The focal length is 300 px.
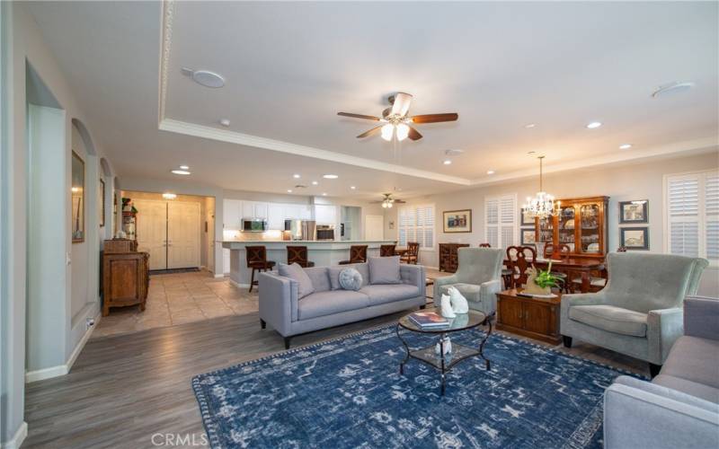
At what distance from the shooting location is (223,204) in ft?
27.9

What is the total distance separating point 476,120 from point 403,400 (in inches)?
131

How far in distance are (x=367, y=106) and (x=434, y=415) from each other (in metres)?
3.01

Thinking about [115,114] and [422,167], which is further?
[422,167]

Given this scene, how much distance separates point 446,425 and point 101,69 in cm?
368

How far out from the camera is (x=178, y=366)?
9.05 ft

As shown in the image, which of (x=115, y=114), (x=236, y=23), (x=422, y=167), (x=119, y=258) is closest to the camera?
(x=236, y=23)

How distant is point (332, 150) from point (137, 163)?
3.67 m

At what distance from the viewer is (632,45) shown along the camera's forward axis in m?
2.35

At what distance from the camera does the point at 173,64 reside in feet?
8.44

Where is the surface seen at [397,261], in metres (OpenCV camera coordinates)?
(0.58, 0.56, 4.55)

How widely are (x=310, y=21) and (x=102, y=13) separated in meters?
1.25

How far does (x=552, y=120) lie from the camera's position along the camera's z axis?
388 centimetres

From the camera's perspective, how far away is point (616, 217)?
19.5 ft

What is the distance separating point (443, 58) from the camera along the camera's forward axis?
8.24 ft

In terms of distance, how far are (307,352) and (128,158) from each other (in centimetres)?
476

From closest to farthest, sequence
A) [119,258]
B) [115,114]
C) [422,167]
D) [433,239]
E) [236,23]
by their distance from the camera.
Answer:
[236,23]
[115,114]
[119,258]
[422,167]
[433,239]

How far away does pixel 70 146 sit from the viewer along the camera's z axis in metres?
2.77

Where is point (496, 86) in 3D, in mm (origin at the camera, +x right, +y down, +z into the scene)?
(1354, -1363, 2984)

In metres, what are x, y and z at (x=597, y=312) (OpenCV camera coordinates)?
(2.25, 0.84, 2.86)

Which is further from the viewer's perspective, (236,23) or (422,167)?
(422,167)

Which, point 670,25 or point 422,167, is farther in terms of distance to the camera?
point 422,167

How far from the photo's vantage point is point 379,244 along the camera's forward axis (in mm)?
7527
